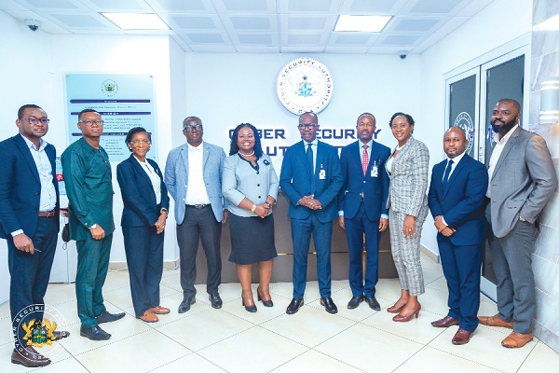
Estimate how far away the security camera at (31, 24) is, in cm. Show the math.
Endpoints: (24, 23), (40, 23)
True span: about 17.6 cm
Span in pixels = 40 - 24 = 16 px
Focal length: about 380 px
Depth = focal length * true span / span in pixels = 380 * 17.6 / 16 = 418.0 cm
